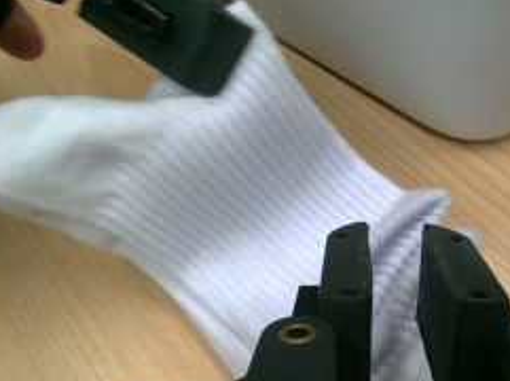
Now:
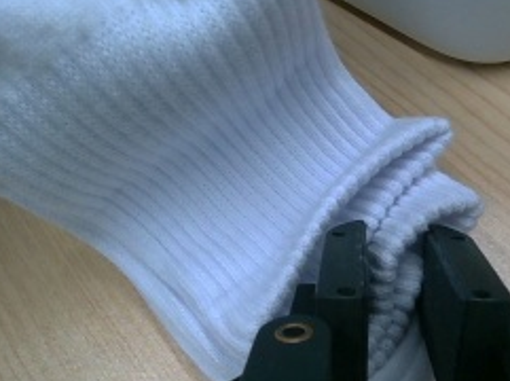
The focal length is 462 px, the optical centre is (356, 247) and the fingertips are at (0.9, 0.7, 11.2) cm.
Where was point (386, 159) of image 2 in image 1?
[398, 223]
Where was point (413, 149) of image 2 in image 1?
[418, 210]
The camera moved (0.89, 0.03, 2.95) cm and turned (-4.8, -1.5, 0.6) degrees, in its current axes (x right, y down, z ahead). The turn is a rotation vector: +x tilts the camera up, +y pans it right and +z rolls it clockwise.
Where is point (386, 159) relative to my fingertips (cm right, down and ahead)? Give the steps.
Match in image 1: (398, 223)
Lens distortion: small
With the camera's turn undone = (398, 223) rotated by (4.8, 1.5, -0.6) degrees = (410, 183)
Disparity in x = 410 - 386 = 24 px
Pixels from centre = 410 - 356 = 54 px
Depth = (focal length * move right - pixels from centre * move ahead) / disparity = (462 * 0.89 - 54 * 2.95) / 24 = (411.18 - 159.3) / 24 = 251.88 / 24 = 10.5 cm
Right of the camera = (x - centre x) * depth / focal length = (386 - 356) * 10.5 / 462 = 0.7 cm
Down from the camera = (y - centre y) * depth / focal length = (159 - 247) * 10.5 / 462 = -2.0 cm
Offset = (right, down, depth) - fingertips = (0.7, -2.0, 10.5) - (0.9, 0.7, 11.2) = (-0.2, -2.7, -0.7) cm
Between the fingers? no
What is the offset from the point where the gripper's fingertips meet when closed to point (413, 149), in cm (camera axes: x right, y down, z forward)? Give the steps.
Match in image 1: (418, 210)
Lens distortion: small
With the camera's turn undone = (418, 210) rotated by (4.8, 1.5, -0.6) degrees = (430, 170)
Disparity in y = 170 - 149 = 21 px
Pixels from centre = 170 - 247 = -77 px
Depth = (focal length * move down - pixels from centre * move ahead) / disparity = (462 * 0.03 - (-77) * 2.95) / 21 = (13.86 - (-227.15)) / 21 = 241.01 / 21 = 11.5 cm
Right of the camera = (x - centre x) * depth / focal length = (413 - 356) * 11.5 / 462 = 1.4 cm
Down from the camera = (y - centre y) * depth / focal length = (149 - 247) * 11.5 / 462 = -2.4 cm
Offset = (right, down, depth) - fingertips = (1.4, -2.4, 11.5) - (0.9, 0.7, 11.2) = (0.5, -3.1, 0.3) cm
Between the fingers? no
